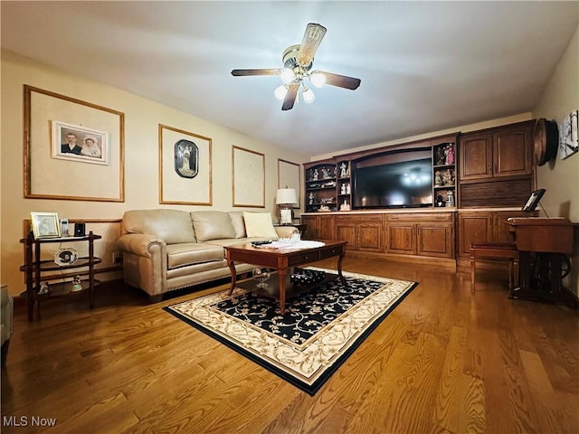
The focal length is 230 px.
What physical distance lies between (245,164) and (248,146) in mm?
352

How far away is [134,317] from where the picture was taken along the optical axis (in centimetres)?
187

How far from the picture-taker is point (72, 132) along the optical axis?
8.16ft

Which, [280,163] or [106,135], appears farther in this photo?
[280,163]

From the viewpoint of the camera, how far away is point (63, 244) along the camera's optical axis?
2447 millimetres

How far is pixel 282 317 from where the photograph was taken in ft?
5.93

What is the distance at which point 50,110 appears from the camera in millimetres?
2357

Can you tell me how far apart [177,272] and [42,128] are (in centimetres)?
195

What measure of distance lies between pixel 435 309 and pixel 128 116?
390 centimetres

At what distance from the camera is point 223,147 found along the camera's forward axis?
3959mm

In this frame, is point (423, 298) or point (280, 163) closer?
point (423, 298)

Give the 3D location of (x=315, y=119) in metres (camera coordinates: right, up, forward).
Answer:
(0.41, 1.54, 3.71)

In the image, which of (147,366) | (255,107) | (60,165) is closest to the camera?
(147,366)

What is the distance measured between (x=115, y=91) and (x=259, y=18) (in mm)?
2089

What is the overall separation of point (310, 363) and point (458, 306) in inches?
61.6

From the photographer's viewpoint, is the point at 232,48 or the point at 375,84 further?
the point at 375,84

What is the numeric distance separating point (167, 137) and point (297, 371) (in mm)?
3297

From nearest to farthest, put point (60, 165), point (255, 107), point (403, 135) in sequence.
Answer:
point (60, 165) < point (255, 107) < point (403, 135)

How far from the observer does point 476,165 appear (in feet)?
12.2

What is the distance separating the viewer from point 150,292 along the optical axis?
7.07 ft

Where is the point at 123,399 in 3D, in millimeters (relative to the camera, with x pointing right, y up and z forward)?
(-725, -796, 1025)

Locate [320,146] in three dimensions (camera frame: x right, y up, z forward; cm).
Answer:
(68, 154, 515)

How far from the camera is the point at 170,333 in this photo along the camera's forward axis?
1610 millimetres
